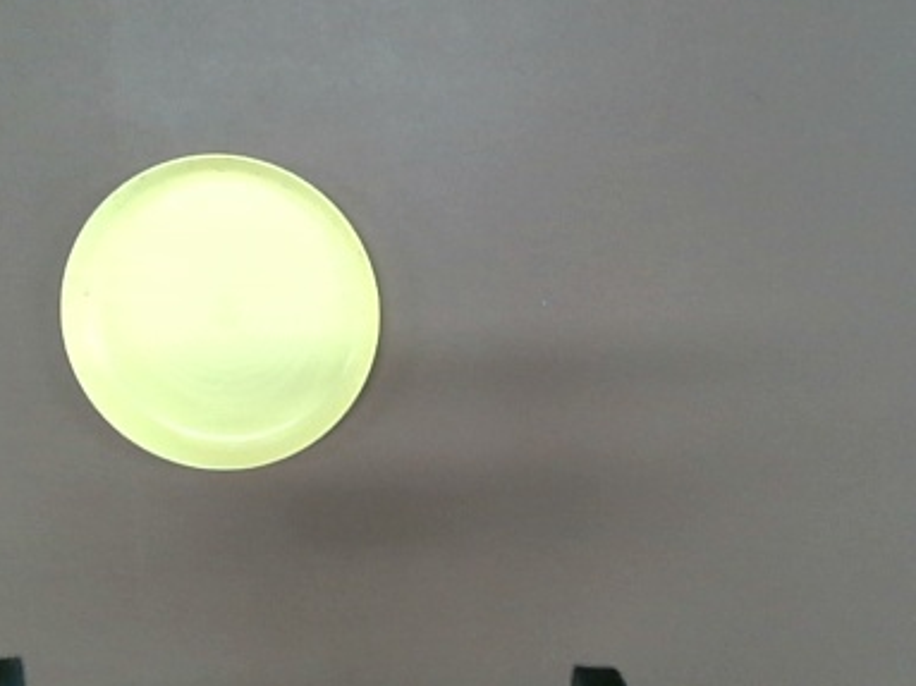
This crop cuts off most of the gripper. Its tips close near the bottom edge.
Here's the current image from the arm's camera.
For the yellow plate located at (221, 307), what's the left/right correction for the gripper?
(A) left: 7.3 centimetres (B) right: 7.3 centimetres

A

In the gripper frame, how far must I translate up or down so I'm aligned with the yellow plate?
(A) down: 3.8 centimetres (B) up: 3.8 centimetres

B

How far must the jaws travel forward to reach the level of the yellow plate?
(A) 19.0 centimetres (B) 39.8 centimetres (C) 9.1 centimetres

B

